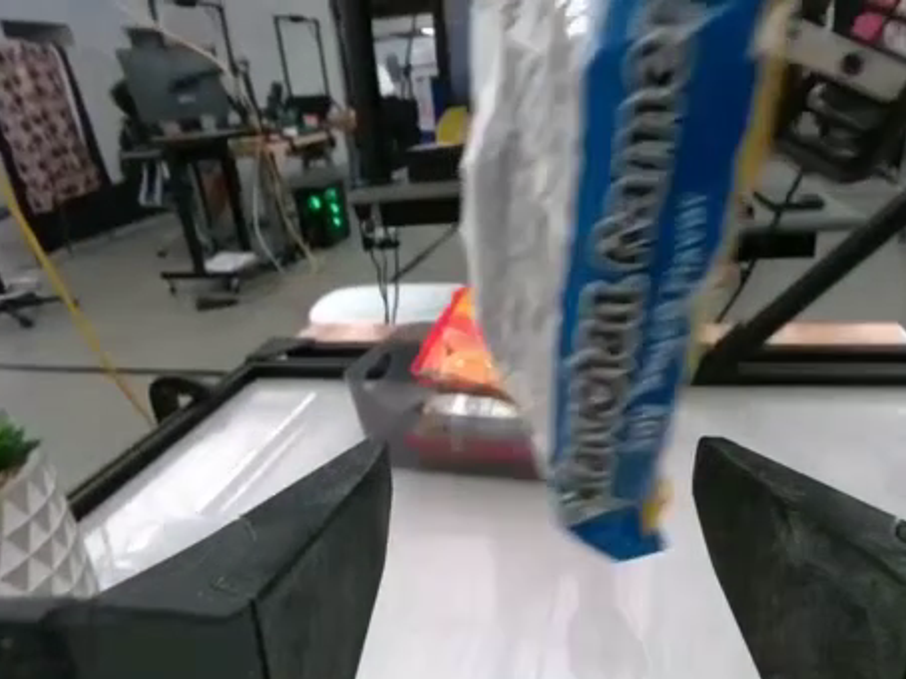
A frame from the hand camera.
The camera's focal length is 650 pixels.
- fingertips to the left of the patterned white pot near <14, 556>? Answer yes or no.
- No.
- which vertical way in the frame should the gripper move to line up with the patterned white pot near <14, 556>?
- Down.
